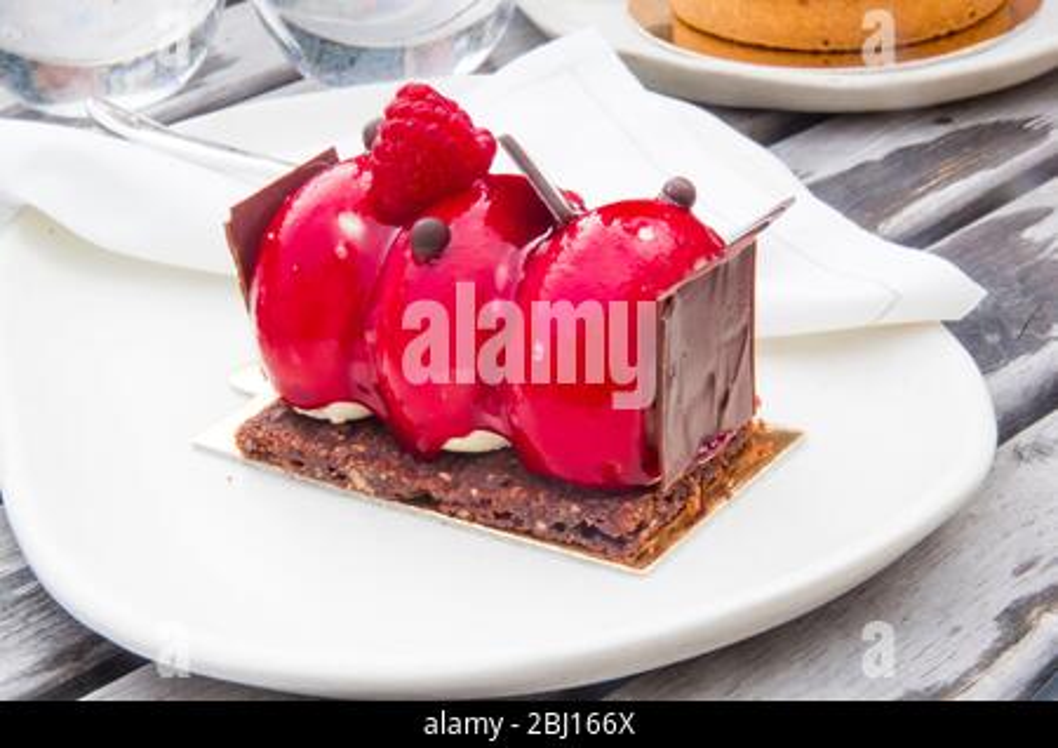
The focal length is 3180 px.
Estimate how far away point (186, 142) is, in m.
0.715
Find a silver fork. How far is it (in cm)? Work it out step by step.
Position in the image: (182, 142)
Endpoints: (88, 111), (285, 172)
Size in pixels = √((285 − 88)² + (172 − 111)²) = 206 px
Real size ≈ 4.7 cm
Distance = focal length × real size / size in pixels = 3180 × 4.7 / 206 = 72.6 cm
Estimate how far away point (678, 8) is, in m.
0.803
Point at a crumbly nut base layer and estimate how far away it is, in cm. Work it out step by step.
Position in the image: (504, 483)
Endpoints: (240, 450), (725, 502)
Size in pixels = √((725 − 240)² + (502 − 450)²) = 488 px
Real size ≈ 9.0 cm
Distance = focal length × real size / size in pixels = 3180 × 9.0 / 488 = 58.6 cm
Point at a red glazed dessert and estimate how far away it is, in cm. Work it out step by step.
Position in the image: (454, 306)
Endpoints: (229, 236), (784, 448)
Size in pixels = √((784 − 229)² + (448 − 236)²) = 594 px
Real size ≈ 10.8 cm
Distance = focal length × real size / size in pixels = 3180 × 10.8 / 594 = 57.8 cm
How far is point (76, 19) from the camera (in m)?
0.769
